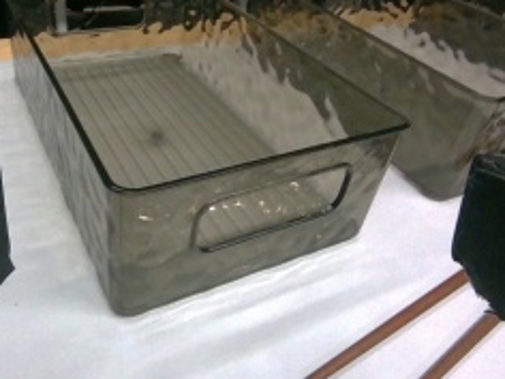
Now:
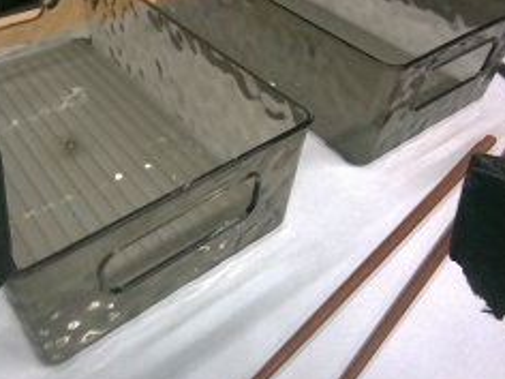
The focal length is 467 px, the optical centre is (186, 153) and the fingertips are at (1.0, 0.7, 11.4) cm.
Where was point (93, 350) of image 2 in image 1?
[164, 311]
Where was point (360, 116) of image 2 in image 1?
[444, 151]
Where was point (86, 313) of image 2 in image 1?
[169, 266]
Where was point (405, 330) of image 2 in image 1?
[482, 355]
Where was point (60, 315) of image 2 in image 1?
[147, 260]
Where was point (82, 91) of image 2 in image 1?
[170, 95]
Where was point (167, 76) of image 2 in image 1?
[256, 89]
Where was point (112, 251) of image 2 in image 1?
[210, 201]
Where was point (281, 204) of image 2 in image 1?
[358, 216]
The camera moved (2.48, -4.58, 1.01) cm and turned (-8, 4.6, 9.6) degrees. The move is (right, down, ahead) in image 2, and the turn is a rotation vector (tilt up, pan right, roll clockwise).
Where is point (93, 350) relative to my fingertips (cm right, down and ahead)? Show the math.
Same point in image 1: (164, 311)
Lens distortion: small
With the camera's turn undone = (164, 311) rotated by (8, -4.6, -9.6) degrees = (148, 246)
Parallax in y = 246 − 350 = -104 px
Pixels from centre = 246 − 153 = 93 px
Depth = (focal length × move down − pixels from centre × move ahead) ÷ parallax = (467 × (-4.58) − 93 × 1.01) ÷ (-104) = (-2138.86 − 93.93) ÷ (-104) = -2232.79 ÷ (-104) = 21.5 cm
Right of the camera = (x − centre x) × depth ÷ focal length = (93 − 186) × 21.5 ÷ 467 = -4.3 cm
Down from the camera = (y − centre y) × depth ÷ focal length = (350 − 153) × 21.5 ÷ 467 = 9.1 cm
From the fingertips = (right, down, depth) − fingertips = (-4.3, 9.1, 21.5) − (1.0, 0.7, 11.4) = (-5.3, 8.4, 10.1) cm
Would the fingertips close on that exact spot? no
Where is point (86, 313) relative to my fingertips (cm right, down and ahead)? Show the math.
Same point in image 1: (169, 266)
Lens distortion: small
With the camera's turn undone = (169, 266) rotated by (8, -4.6, -9.6) degrees = (146, 204)
Parallax in y = 204 − 313 = -109 px
Pixels from centre = 204 − 153 = 51 px
Depth = (focal length × move down − pixels from centre × move ahead) ÷ parallax = (467 × (-4.58) − 51 × 1.01) ÷ (-109) = (-2138.86 − 51.51) ÷ (-109) = -2190.37 ÷ (-109) = 20.1 cm
Right of the camera = (x − centre x) × depth ÷ focal length = (86 − 186) × 20.1 ÷ 467 = -4.3 cm
Down from the camera = (y − centre y) × depth ÷ focal length = (313 − 153) × 20.1 ÷ 467 = 6.9 cm
From the fingertips = (right, down, depth) − fingertips = (-4.3, 6.9, 20.1) − (1.0, 0.7, 11.4) = (-5.3, 6.2, 8.7) cm
Would the fingertips close on that exact spot? no
